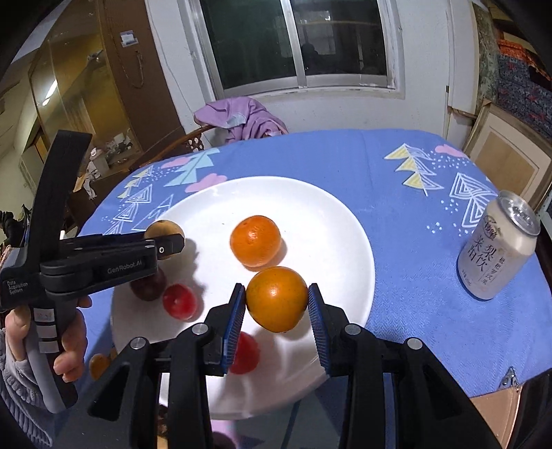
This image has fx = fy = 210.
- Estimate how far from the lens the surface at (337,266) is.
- 176 mm or so.
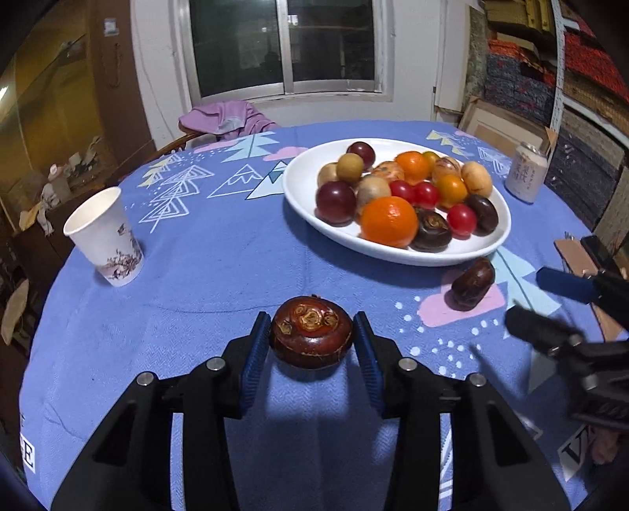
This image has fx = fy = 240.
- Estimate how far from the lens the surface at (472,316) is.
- 154 mm or so.
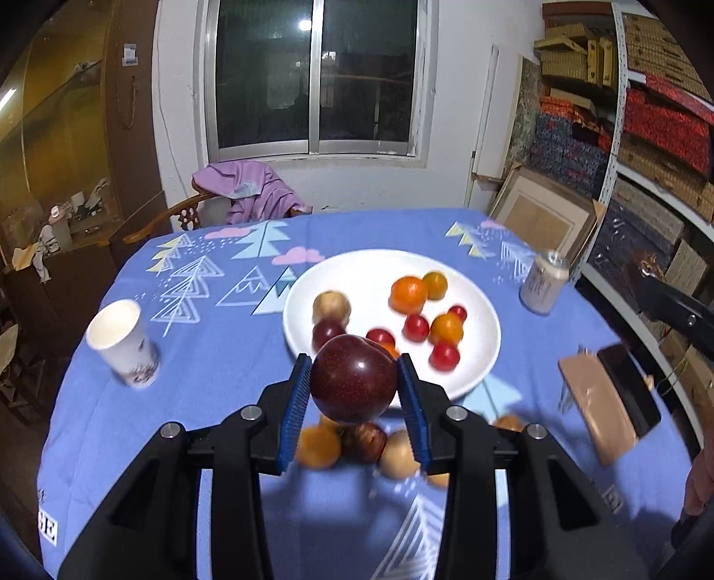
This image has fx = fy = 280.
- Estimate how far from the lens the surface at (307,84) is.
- 1062 mm or so.
